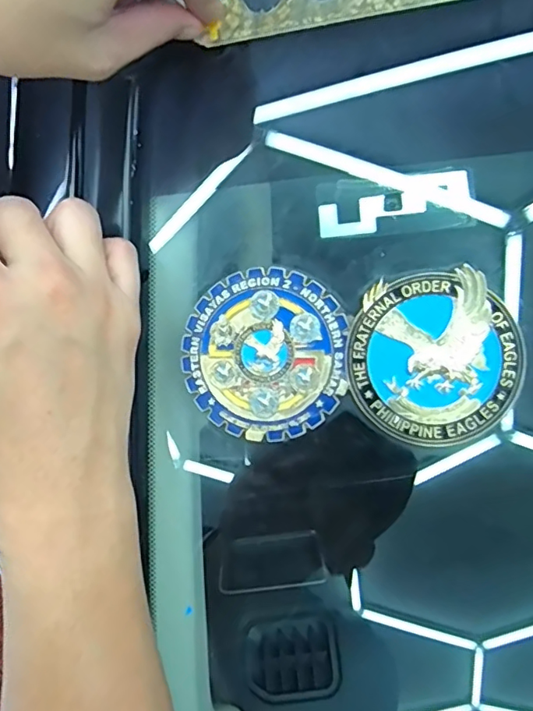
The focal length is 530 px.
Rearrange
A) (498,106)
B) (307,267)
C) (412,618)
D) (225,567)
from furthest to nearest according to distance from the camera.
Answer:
(412,618) → (498,106) → (225,567) → (307,267)

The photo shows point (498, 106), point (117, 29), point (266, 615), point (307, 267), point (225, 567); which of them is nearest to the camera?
point (117, 29)

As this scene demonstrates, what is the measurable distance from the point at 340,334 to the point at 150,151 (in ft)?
0.408

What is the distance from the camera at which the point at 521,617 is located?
1.012 m

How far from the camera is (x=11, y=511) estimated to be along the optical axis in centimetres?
19.1

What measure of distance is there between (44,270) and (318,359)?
0.370 feet

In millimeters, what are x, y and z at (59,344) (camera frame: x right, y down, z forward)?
(-74, -4, 191)

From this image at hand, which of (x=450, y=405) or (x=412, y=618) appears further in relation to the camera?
(x=412, y=618)

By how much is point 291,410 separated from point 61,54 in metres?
0.159

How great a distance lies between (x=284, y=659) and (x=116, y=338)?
1.222ft

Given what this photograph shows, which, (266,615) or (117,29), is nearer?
(117,29)

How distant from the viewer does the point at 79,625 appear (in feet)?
0.627

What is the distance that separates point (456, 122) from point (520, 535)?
0.863 m

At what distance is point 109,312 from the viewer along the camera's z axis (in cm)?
20.8

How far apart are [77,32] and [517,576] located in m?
1.184

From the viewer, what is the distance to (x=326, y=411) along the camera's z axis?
0.228 metres

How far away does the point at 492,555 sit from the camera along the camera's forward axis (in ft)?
3.709

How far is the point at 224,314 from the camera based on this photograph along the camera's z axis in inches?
9.24

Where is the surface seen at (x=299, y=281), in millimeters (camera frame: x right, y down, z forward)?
(14, -32, 230)

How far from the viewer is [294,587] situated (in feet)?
1.597

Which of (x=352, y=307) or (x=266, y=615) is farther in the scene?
(x=266, y=615)

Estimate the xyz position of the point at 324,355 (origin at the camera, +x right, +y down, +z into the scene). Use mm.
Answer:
(25, 0, 228)

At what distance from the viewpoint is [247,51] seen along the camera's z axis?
243 millimetres
